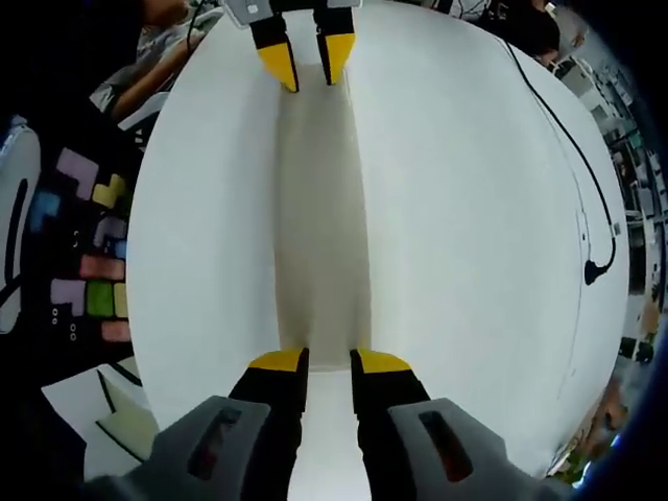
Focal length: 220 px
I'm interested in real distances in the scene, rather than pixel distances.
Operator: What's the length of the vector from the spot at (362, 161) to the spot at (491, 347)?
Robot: About 7.8in.
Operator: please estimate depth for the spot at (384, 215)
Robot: About 6.1in.
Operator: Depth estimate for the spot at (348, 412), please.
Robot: About 5.6in.
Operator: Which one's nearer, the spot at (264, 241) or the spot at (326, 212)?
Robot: The spot at (326, 212).
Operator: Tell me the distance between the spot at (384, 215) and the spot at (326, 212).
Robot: About 1.9in.
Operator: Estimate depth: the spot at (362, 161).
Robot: About 6.3in.
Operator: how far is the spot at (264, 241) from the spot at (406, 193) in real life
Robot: About 4.4in.
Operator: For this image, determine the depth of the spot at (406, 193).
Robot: About 6.2in.
